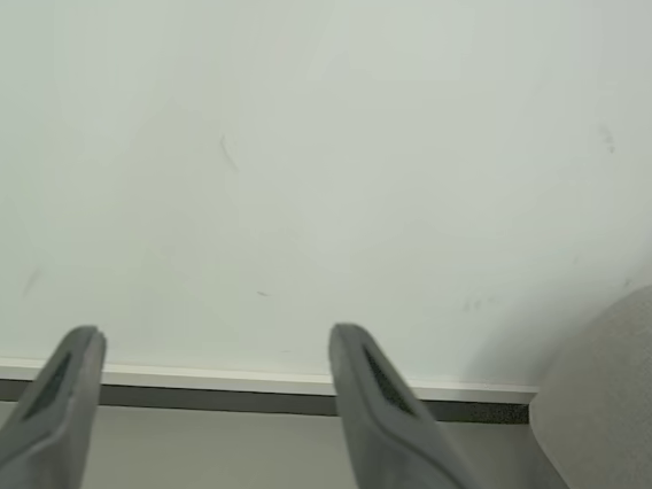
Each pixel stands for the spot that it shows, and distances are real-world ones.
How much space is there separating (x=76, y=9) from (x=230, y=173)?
222mm

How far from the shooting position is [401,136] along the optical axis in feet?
2.136

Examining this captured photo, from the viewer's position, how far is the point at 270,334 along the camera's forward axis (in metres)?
0.736

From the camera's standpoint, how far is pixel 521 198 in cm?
72.9

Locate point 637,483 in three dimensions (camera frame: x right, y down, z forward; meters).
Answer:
(0.299, 0.234, 0.590)

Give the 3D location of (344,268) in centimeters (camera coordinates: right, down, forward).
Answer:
(2.1, 3.0, 71.5)

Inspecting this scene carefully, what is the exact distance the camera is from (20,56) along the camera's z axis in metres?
0.508

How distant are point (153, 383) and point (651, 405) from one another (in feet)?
1.801

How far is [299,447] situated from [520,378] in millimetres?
348

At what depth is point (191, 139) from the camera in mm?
590

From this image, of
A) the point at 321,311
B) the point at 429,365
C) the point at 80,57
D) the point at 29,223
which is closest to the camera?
the point at 80,57

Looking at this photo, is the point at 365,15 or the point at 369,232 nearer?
the point at 365,15

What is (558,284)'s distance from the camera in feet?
2.658

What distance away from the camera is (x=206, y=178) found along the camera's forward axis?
0.613 meters

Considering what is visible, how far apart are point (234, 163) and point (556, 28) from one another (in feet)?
1.147

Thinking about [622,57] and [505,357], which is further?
[505,357]

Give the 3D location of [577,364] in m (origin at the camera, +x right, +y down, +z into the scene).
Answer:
(0.281, 0.138, 0.697)

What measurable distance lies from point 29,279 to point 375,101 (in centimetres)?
43.9

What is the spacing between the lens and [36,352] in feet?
2.152

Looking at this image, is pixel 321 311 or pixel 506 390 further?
pixel 506 390

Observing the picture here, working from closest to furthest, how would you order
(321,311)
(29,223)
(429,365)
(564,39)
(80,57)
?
1. (80,57)
2. (29,223)
3. (564,39)
4. (321,311)
5. (429,365)

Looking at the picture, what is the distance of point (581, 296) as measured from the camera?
83.1 centimetres
